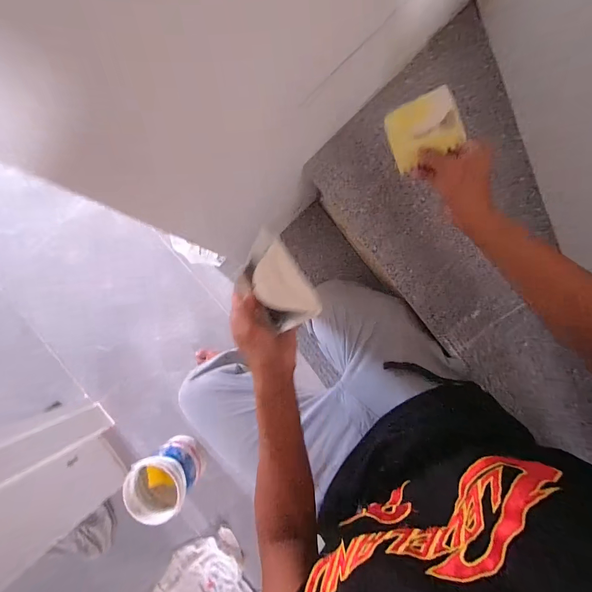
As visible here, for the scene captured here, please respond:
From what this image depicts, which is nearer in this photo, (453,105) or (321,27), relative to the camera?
(453,105)

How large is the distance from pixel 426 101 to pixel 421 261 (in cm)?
24.1

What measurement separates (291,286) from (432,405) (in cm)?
30.4

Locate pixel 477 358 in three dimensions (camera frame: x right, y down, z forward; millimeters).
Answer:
(301, 104, 520)

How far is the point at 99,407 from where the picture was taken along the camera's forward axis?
3.677 feet

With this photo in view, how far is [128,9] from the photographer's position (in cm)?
32.5

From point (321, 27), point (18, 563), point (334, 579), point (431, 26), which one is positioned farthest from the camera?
point (18, 563)

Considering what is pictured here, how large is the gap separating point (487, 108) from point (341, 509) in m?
0.674

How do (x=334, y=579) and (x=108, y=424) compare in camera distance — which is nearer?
(x=334, y=579)

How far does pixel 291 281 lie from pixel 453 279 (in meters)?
0.344

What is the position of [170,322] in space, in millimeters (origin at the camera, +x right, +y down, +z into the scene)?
(-464, 97, 1163)

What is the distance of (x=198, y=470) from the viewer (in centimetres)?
103.5

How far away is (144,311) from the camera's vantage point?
3.869 ft

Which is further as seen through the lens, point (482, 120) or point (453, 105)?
point (482, 120)

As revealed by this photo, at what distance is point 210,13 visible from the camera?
0.381 meters

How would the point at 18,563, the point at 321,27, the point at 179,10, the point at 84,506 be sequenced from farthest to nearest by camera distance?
the point at 84,506 → the point at 18,563 → the point at 321,27 → the point at 179,10

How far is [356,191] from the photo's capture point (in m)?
0.557

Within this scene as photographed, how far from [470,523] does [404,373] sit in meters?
0.248

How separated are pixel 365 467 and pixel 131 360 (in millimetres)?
991

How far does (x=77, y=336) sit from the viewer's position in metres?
1.161

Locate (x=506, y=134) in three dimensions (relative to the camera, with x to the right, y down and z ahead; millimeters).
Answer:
(352, -269, 524)

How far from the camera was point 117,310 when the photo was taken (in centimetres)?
119.4

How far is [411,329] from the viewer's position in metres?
0.529
